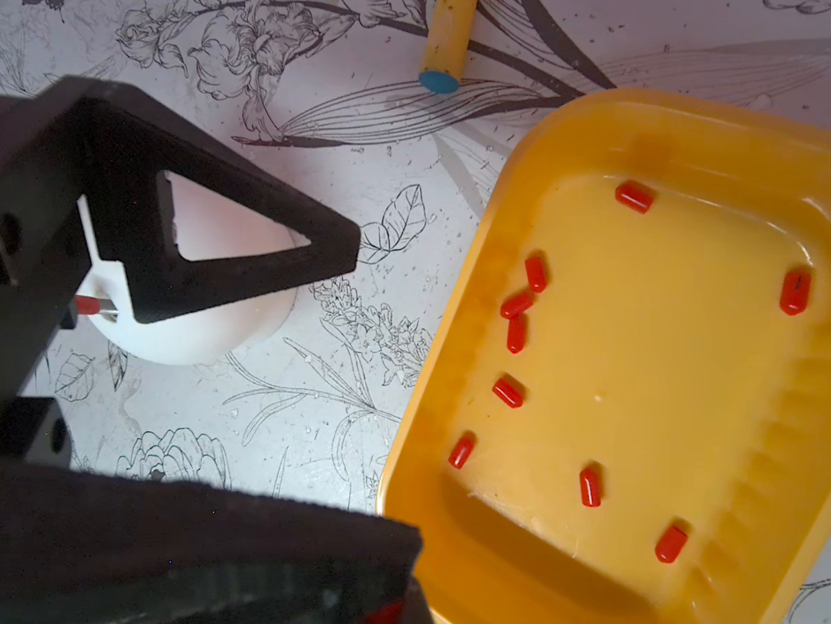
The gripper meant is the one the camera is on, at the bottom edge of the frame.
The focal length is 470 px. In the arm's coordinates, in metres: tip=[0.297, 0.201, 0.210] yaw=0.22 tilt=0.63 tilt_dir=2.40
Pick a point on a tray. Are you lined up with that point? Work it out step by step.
Tray: pixel (723, 404)
Spot straight below the gripper: (380, 608)
Gap right in the picture ≈ 0.105 m
Gap up in the picture ≈ 0.027 m
Picture right, in the arm's axes = (cos(yaw), sin(yaw)) = (cos(0.22), sin(0.22)) = (0.976, 0.218)
Picture up, in the arm's axes = (-sin(yaw), cos(yaw)) = (-0.218, 0.976)
Move = gap right * picture right + gap up * picture up = 0.105 * (0.976, 0.218) + 0.027 * (-0.218, 0.976) = (0.097, 0.049) m
New position = tip + move = (0.297, 0.201) + (0.097, 0.049) = (0.394, 0.250) m
Distance to move = sqrt(0.097^2 + 0.049^2) = 0.109 m
Lined up (within 0.02 m)? 0.109 >= 0.02, so no
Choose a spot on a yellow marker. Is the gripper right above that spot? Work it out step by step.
Yellow marker: pixel (453, 17)
Spot straight below the gripper: (380, 608)
Gap right in the picture ≈ -0.027 m (as if seen from straight overhead; perspective puts the point's pixel right of the landing spot)
Gap up in the picture ≈ 0.229 m
Picture right, in the arm's axes = (cos(yaw), sin(yaw)) = (cos(0.22), sin(0.22)) = (0.976, 0.218)
Picture up, in the arm's axes = (-sin(yaw), cos(yaw)) = (-0.218, 0.976)
Move = gap right * picture right + gap up * picture up = -0.027 * (0.976, 0.218) + 0.229 * (-0.218, 0.976) = (-0.076, 0.218) m
New position = tip + move = (0.297, 0.201) + (-0.076, 0.218) = (0.221, 0.419) m
Distance to move = sqrt((-0.076)^2 + 0.218^2) = 0.231 m
Lined up (within 0.02 m)? 0.231 >= 0.02, so no
